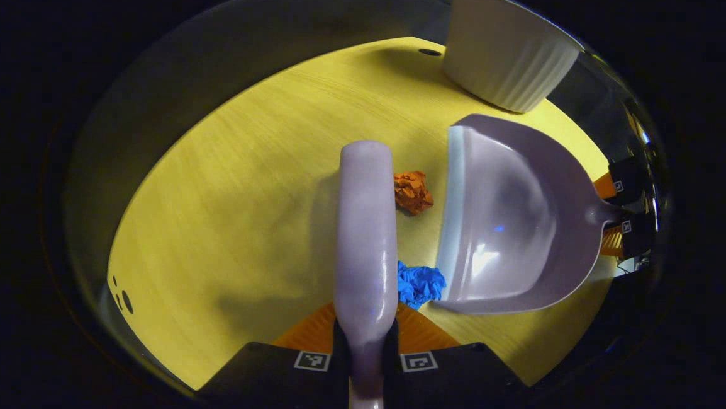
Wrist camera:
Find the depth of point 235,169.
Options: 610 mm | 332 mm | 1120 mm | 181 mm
181 mm

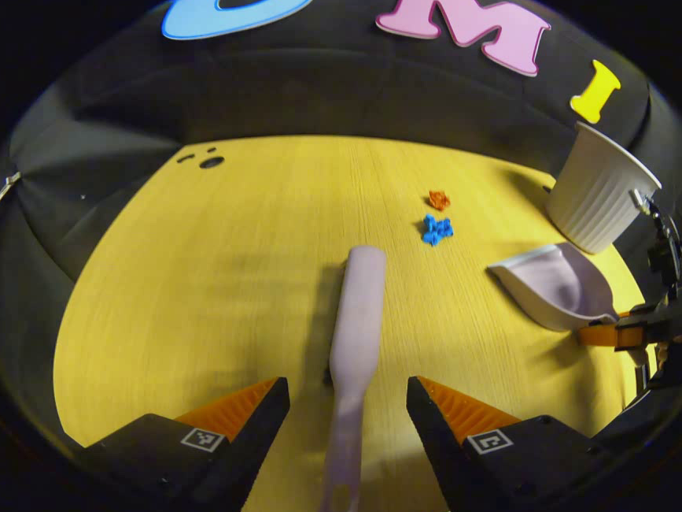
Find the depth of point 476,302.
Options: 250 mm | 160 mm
250 mm

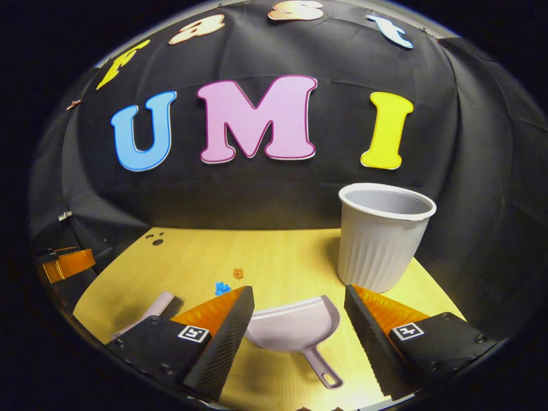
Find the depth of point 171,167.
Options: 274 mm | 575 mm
575 mm

